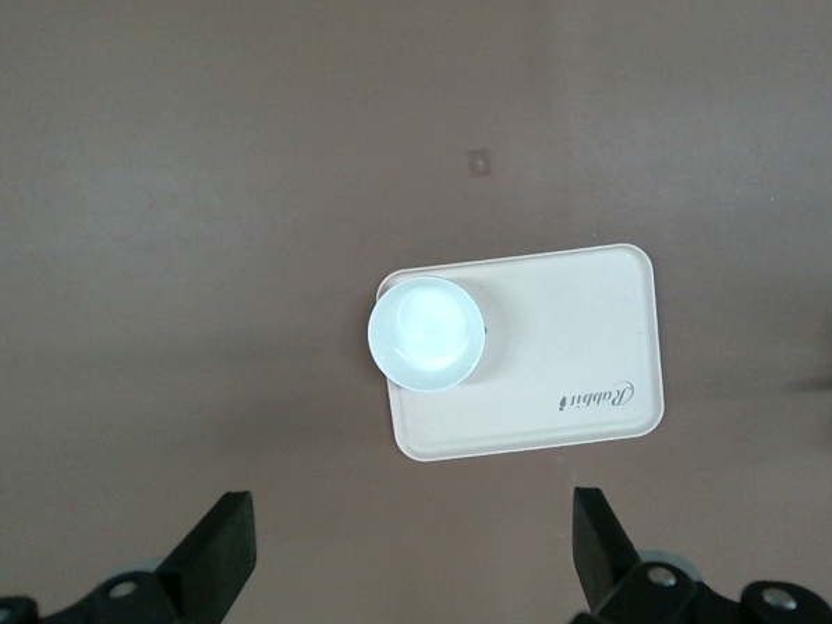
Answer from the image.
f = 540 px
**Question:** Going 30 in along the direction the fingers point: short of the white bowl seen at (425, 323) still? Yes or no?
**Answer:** no

